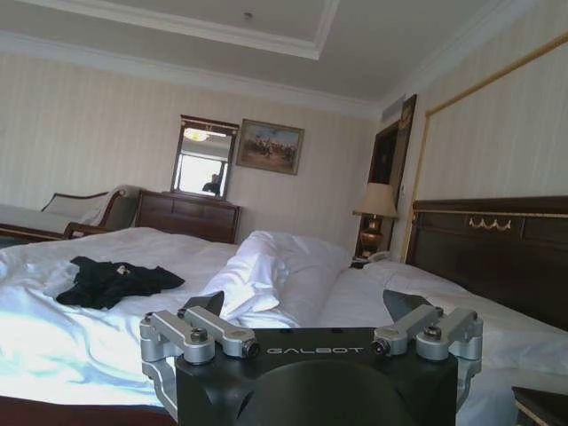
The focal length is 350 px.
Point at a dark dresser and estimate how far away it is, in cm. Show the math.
Location: (209, 219)
Edge pixels: (137, 207), (237, 224)
Size in pixels = sqrt((237 - 137)^2 + (224 - 207)^2) = 101 px
Physical size: about 113.7 cm
Depth = focal length * physical size / size in pixels = 350 * 113.7 / 101 = 394.0 cm
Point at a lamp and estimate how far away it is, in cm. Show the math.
Location: (377, 203)
Edge pixels: (370, 183), (380, 243)
Size in pixels = sqrt((380 - 370)^2 + (243 - 183)^2) = 61 px
Physical size: about 56.7 cm
Depth = focal length * physical size / size in pixels = 350 * 56.7 / 61 = 325.3 cm
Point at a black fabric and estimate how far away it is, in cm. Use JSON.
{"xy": [103, 283], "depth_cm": 101.2}
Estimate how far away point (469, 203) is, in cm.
207.5
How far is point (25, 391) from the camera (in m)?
0.813
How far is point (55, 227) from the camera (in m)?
3.671
